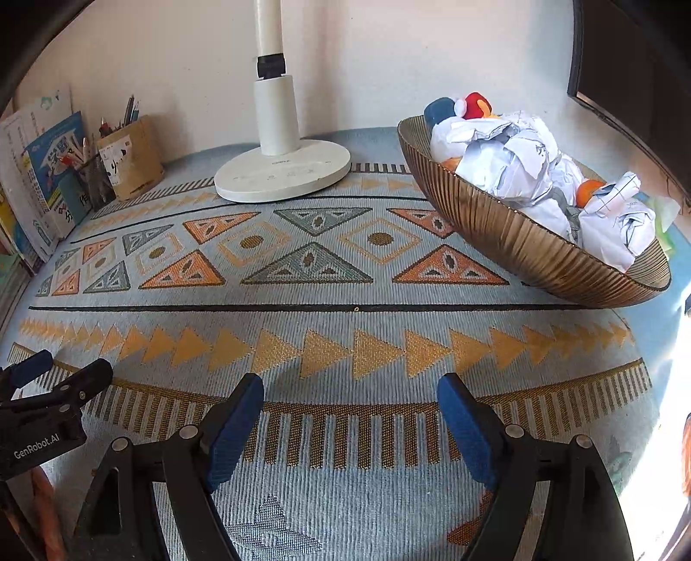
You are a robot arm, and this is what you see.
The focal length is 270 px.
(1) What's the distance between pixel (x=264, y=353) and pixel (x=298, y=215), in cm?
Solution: Roughly 13.2 cm.
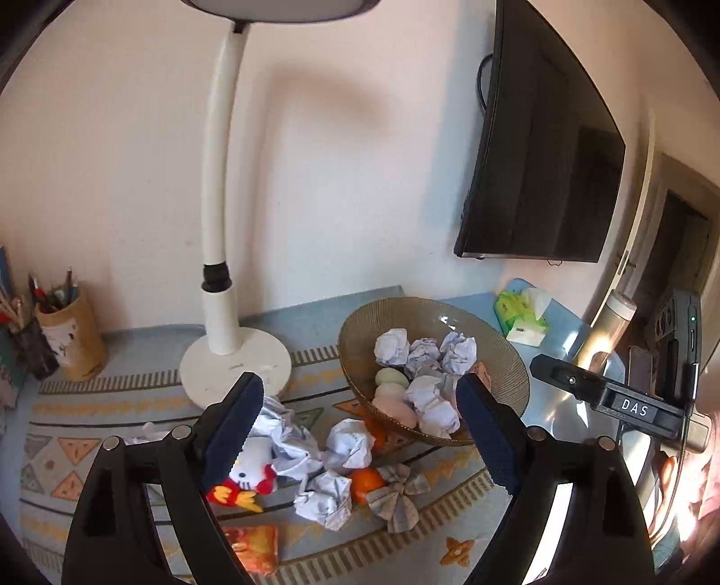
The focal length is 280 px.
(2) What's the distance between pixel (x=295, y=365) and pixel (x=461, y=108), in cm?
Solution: Roughly 52.0 cm.
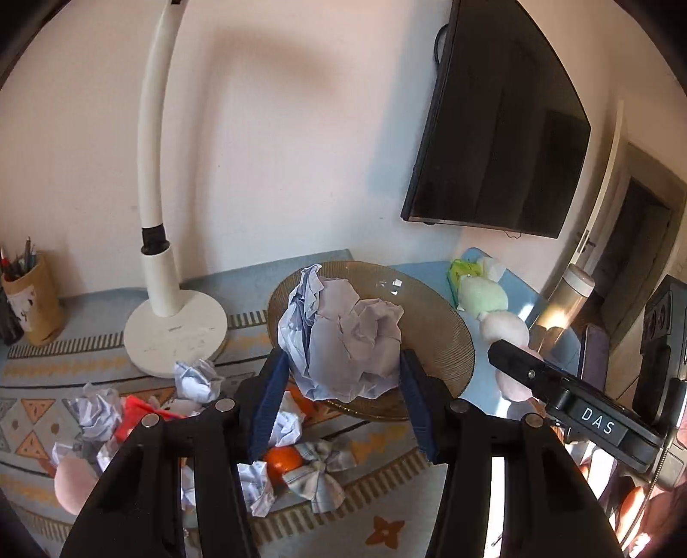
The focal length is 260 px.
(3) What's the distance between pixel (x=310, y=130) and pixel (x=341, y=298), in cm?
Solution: Roughly 32.8 cm.
